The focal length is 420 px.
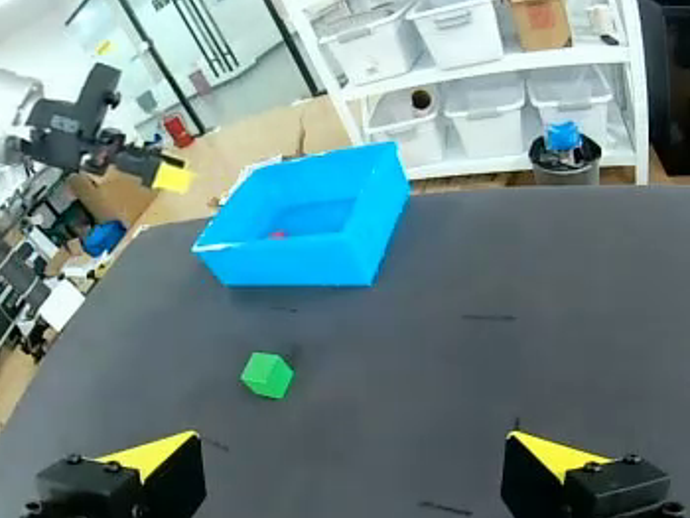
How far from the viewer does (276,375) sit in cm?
35.4

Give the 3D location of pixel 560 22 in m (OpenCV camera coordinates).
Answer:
(0.657, -0.767, 1.033)

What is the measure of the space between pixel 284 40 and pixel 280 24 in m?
0.157

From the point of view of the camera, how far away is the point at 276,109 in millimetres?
3651

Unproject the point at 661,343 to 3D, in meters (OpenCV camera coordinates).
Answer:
(0.231, 0.058, 0.237)

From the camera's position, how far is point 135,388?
0.457 metres

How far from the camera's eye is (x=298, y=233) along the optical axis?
54.5 centimetres

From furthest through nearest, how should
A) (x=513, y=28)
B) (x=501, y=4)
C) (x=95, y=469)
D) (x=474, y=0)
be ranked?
(x=513, y=28) → (x=501, y=4) → (x=474, y=0) → (x=95, y=469)

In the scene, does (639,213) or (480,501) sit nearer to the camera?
(480,501)

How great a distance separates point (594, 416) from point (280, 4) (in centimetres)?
368.1

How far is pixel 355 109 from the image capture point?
5.685 ft

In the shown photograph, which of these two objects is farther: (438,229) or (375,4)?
(375,4)

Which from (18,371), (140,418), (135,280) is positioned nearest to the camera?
(140,418)

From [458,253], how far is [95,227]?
3752 millimetres

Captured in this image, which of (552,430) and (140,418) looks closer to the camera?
(552,430)

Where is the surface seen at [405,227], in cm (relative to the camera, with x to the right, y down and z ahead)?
(6.7, -3.6, 46.2)

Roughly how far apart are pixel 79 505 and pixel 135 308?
621mm

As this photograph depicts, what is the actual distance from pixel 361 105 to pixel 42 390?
1.581m

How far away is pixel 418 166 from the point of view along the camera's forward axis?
1.676 meters

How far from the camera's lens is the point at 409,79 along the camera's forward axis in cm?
136.1

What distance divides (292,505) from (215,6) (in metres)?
3.976

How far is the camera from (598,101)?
45.81 inches

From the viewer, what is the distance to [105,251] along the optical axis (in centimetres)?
310.1
